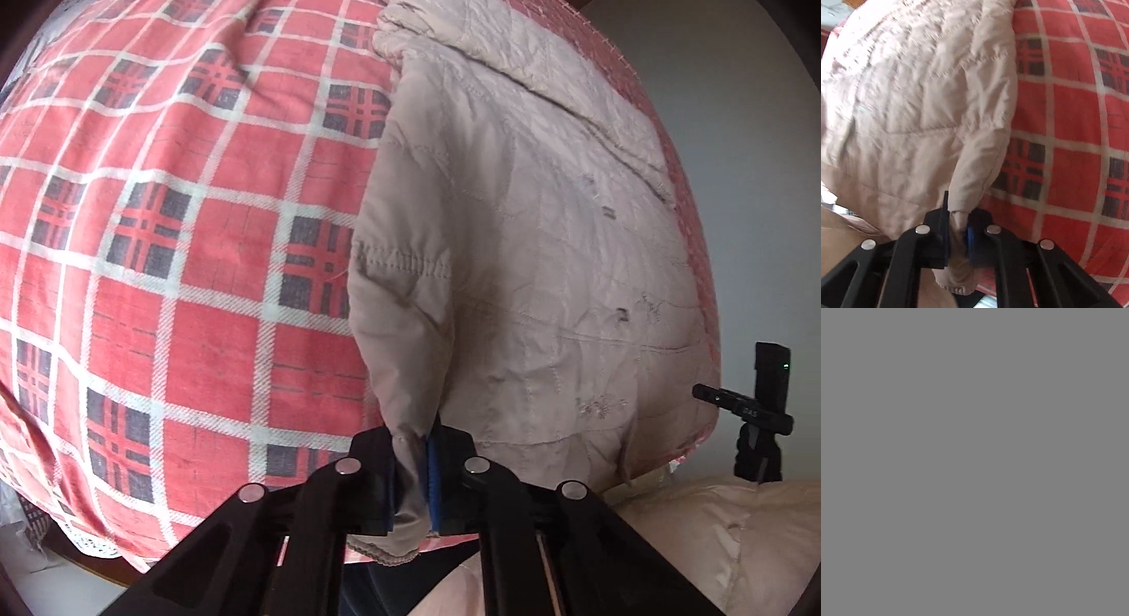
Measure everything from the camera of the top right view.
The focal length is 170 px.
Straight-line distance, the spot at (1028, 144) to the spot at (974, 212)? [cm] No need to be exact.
6 centimeters
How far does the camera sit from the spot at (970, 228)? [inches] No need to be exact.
3 inches
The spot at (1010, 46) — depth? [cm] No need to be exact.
12 centimeters
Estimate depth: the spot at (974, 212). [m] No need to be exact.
0.10 meters
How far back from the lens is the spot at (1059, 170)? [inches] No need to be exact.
4 inches
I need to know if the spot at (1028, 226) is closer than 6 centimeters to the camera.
no
